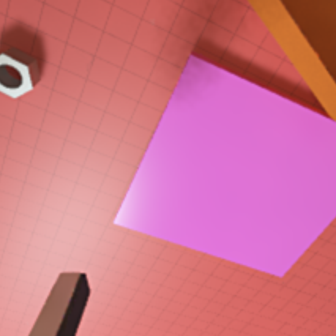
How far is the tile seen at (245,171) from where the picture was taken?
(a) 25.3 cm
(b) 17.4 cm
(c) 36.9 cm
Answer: b
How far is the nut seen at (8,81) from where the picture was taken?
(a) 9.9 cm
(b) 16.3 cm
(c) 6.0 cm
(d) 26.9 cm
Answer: b
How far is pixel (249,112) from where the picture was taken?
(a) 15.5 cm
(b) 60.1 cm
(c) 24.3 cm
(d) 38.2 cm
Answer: a
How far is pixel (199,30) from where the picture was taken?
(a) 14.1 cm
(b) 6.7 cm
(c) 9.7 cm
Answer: a
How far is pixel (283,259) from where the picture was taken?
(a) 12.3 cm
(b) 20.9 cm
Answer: b
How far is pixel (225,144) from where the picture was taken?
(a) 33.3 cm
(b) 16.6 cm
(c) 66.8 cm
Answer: b
